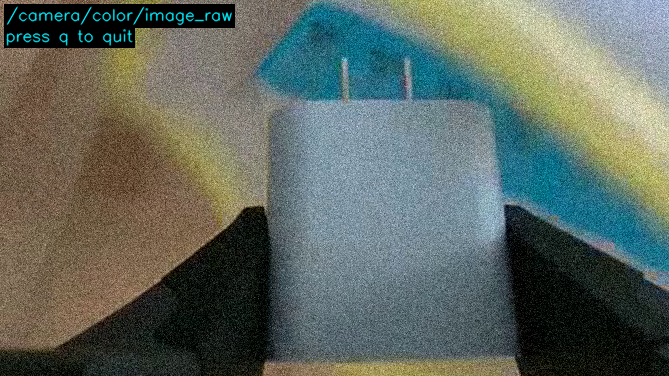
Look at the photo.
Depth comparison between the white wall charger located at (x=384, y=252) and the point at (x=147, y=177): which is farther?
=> the point at (x=147, y=177)
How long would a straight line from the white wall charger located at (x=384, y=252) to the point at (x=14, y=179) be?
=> 20.3 cm
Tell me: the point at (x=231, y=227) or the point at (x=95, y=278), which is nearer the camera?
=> the point at (x=231, y=227)
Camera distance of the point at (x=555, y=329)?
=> 8.1 cm
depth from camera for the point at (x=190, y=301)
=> 6.9 cm
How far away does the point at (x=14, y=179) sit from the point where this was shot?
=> 23.2 cm
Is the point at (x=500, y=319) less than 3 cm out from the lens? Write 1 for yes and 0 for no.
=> 0
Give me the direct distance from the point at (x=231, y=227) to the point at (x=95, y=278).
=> 13.7 cm
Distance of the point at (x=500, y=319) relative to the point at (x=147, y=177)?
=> 17.9 cm
